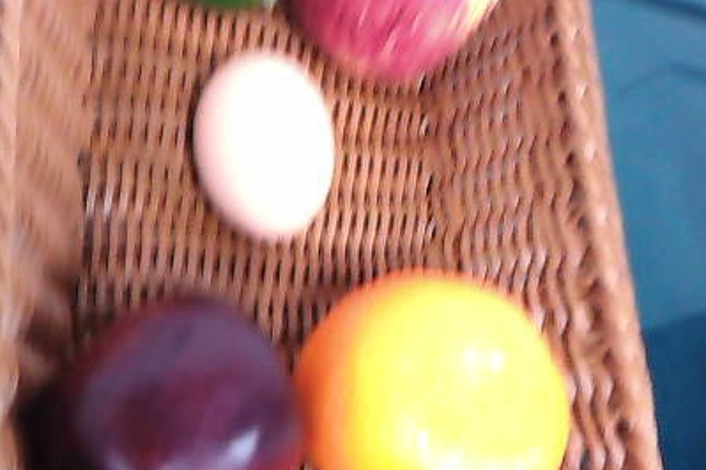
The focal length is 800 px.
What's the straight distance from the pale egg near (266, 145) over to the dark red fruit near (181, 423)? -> 9.7 centimeters.
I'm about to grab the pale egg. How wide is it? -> 4.4 centimeters.
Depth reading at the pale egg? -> 23.9 centimeters.
